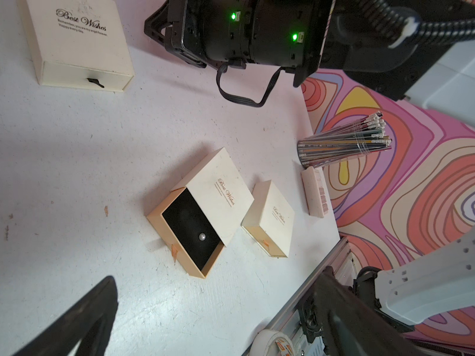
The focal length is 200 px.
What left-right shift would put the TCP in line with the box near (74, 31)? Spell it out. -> twelve centimetres left
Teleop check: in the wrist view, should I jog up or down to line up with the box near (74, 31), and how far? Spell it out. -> eleven centimetres up
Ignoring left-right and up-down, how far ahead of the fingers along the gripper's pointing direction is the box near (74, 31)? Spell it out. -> fifteen centimetres
